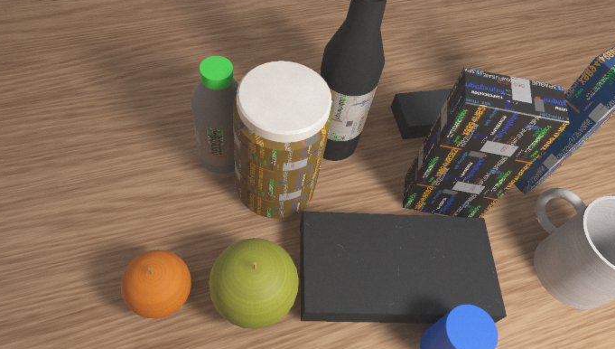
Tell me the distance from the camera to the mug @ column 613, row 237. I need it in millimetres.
515mm
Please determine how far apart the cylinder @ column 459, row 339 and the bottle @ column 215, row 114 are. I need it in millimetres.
294mm
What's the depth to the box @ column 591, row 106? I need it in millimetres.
455mm
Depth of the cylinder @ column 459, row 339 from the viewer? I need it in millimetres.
405mm
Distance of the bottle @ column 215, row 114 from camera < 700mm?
yes
